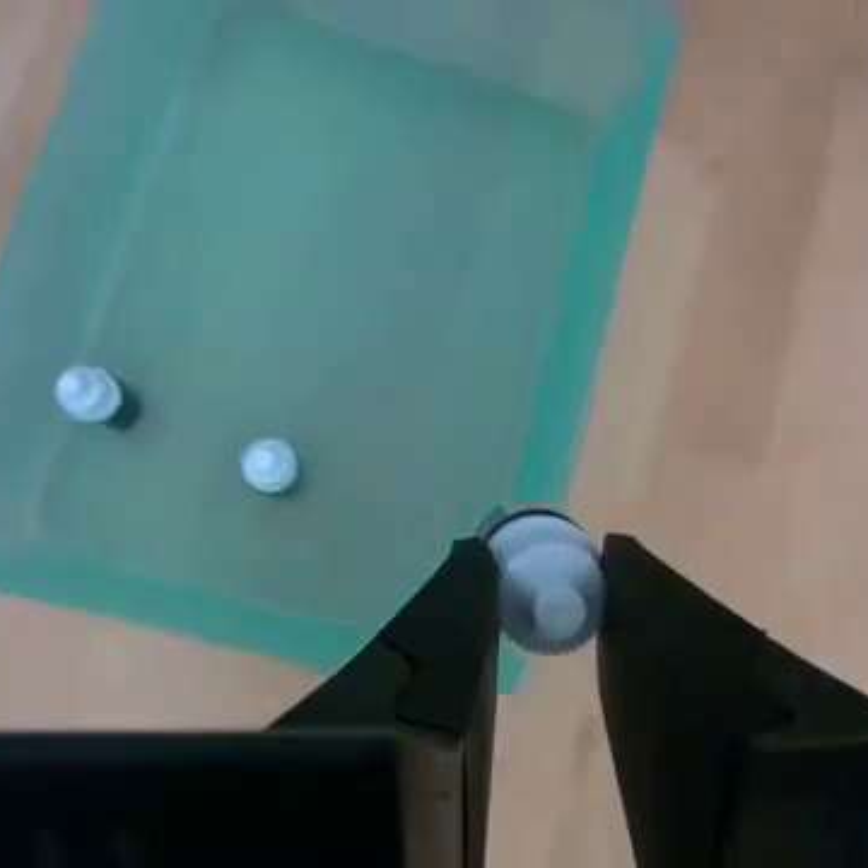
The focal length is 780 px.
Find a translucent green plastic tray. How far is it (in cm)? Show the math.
Position in the image: (319, 239)
Edges: (15, 220), (591, 363)
Apparent span = sqrt((591 - 15)**2 + (363 - 220)**2) = 593 px
True span ~ 23.2 cm
Depth = focal length * true span / apparent span = 780 * 23.2 / 593 = 30.5 cm
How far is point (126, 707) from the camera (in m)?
0.280
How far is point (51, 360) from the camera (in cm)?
29.2
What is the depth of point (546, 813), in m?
0.285
